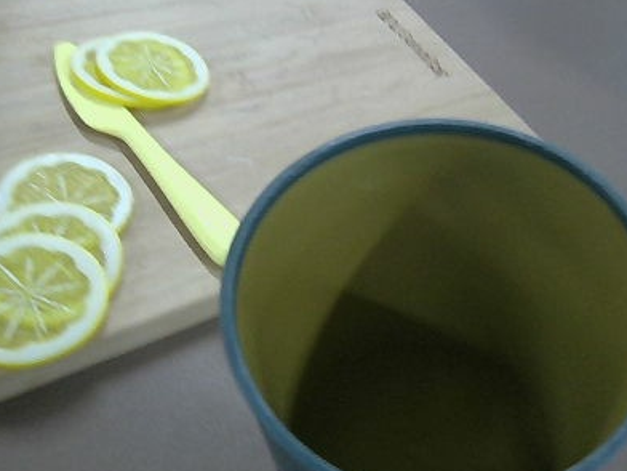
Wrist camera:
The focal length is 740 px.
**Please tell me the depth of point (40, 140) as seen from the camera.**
~36.8 cm

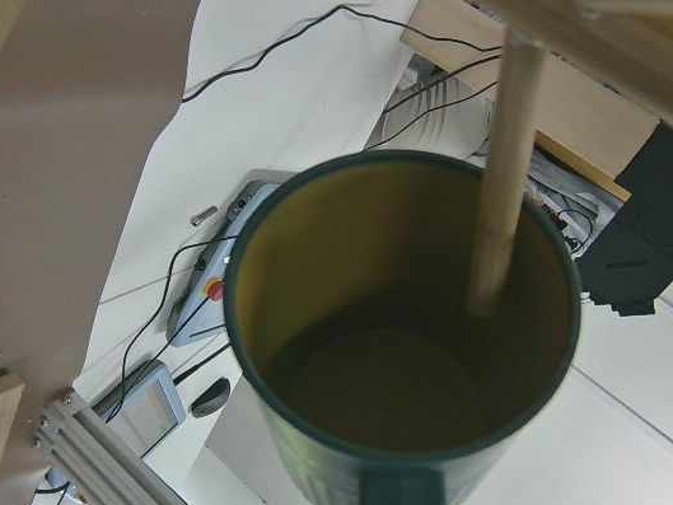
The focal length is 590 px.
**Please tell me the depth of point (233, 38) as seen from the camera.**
~61.0 cm

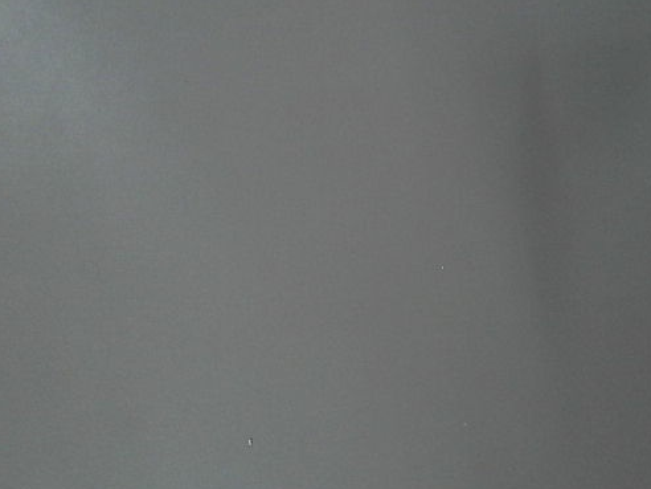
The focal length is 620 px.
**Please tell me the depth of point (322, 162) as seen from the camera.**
~40.0 cm

